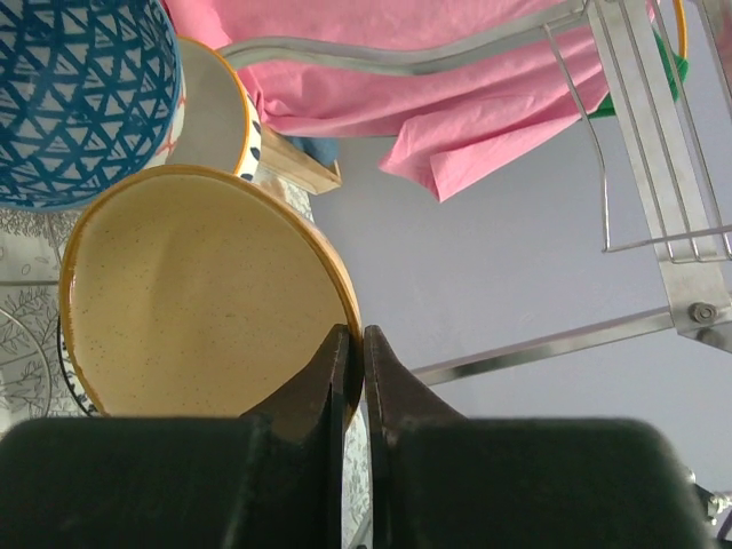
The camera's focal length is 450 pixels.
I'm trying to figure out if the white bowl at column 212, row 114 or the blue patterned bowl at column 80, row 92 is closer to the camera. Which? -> blue patterned bowl
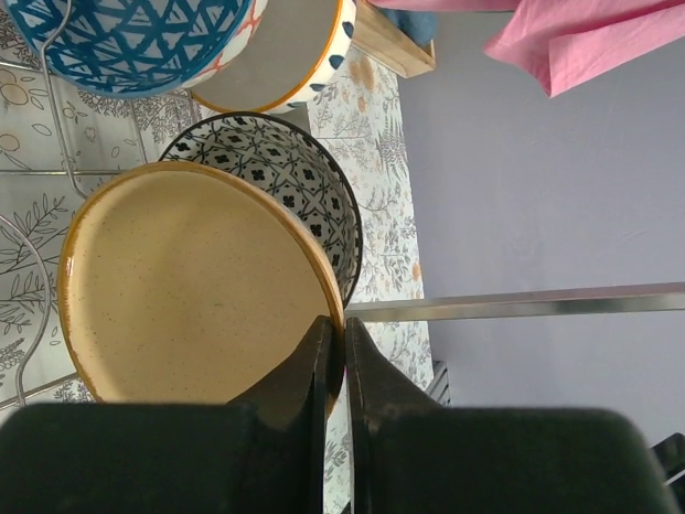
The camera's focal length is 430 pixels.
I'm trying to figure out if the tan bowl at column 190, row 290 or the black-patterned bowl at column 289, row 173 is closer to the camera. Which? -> tan bowl
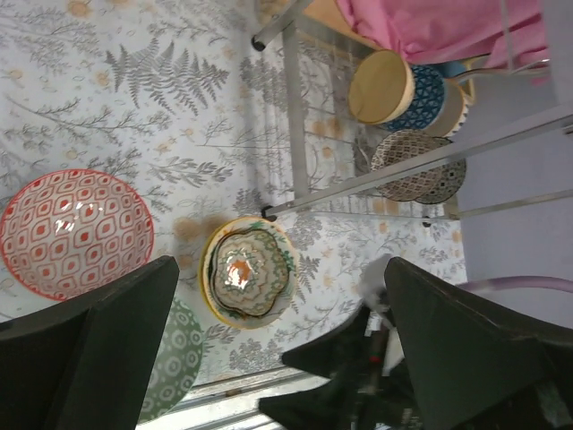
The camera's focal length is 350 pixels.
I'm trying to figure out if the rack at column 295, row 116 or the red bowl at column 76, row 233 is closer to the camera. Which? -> red bowl
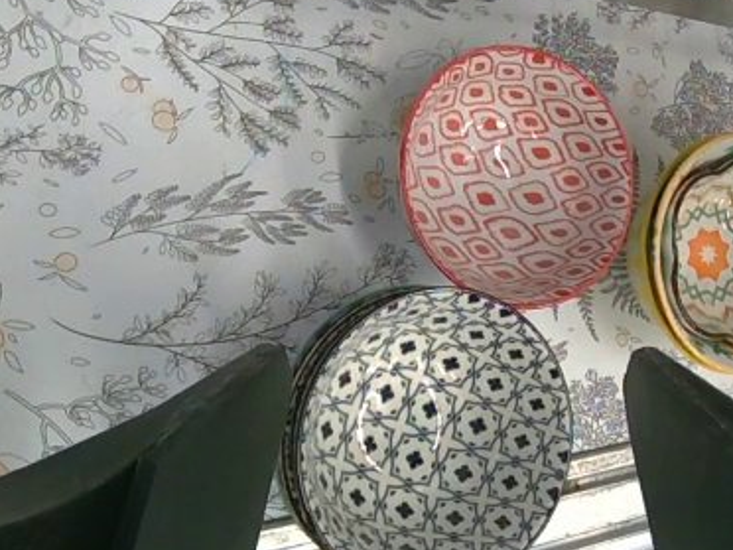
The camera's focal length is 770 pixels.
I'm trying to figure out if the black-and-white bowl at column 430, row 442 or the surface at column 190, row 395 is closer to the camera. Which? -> surface at column 190, row 395
